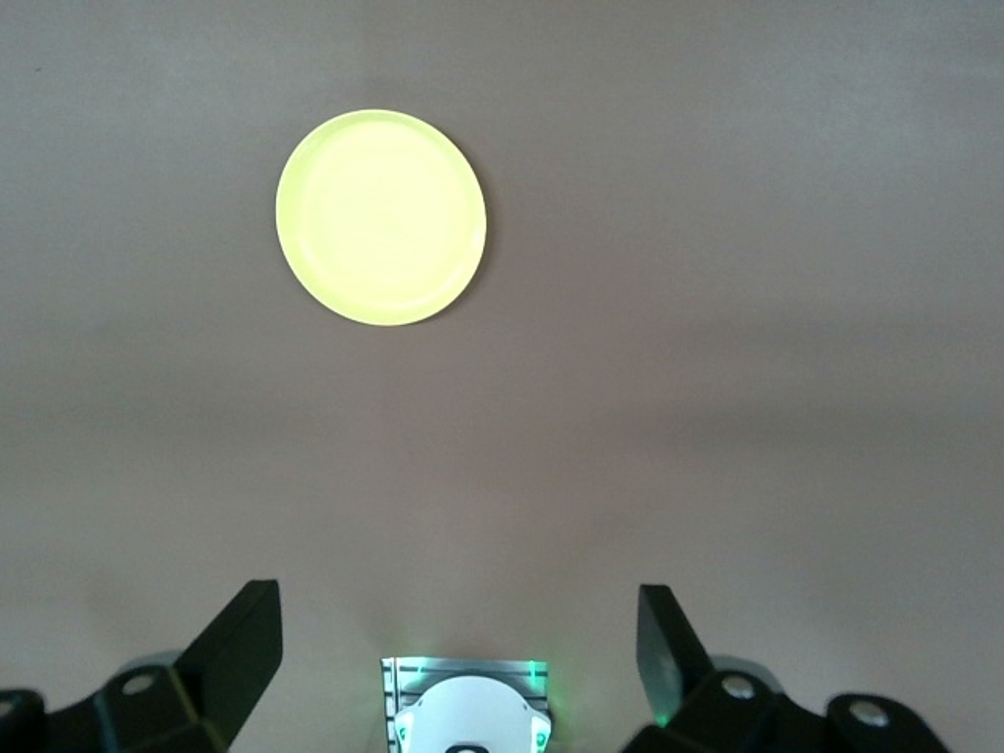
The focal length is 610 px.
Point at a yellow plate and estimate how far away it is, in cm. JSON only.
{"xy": [381, 223], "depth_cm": 54.9}
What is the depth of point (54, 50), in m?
0.510
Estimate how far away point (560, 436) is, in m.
0.615
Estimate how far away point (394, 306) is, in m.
0.570
